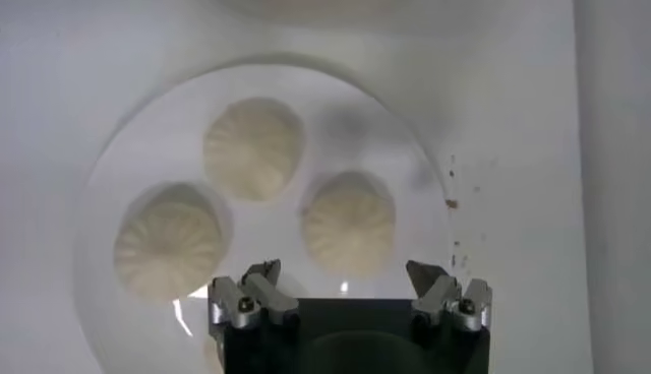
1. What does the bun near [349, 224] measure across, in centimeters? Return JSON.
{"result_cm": 8.8}
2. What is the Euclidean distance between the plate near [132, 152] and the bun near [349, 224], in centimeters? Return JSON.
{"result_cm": 19.5}
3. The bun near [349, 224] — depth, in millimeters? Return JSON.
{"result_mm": 309}
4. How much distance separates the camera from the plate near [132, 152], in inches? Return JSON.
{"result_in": 10.8}
